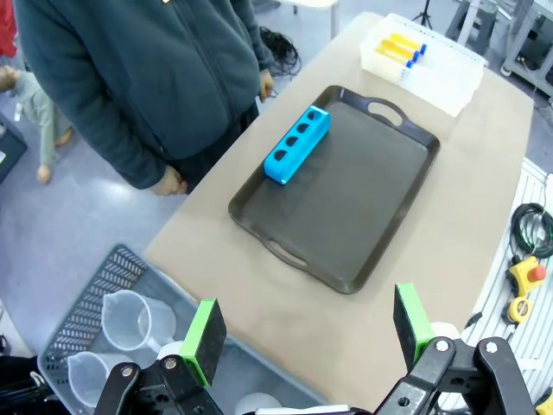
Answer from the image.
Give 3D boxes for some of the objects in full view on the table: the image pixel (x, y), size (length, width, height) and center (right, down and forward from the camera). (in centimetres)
- dark brown tray: [333, 221]; [42.5, 28.6, 1.7]; [13.9, -7.2, 61.2] cm

